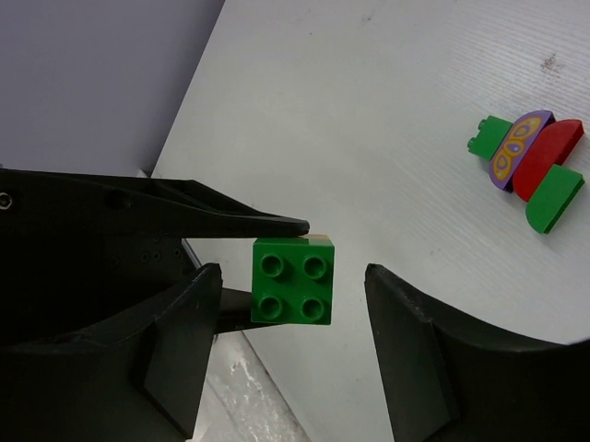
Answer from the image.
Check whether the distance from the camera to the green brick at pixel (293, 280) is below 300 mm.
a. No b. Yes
b.
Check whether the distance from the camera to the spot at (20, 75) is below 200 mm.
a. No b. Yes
a.
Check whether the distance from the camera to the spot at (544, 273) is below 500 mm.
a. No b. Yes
b.
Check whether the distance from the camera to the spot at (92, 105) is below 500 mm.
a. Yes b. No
b.
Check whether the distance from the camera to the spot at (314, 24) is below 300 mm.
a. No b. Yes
a.
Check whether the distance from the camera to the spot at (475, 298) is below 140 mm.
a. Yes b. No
b.
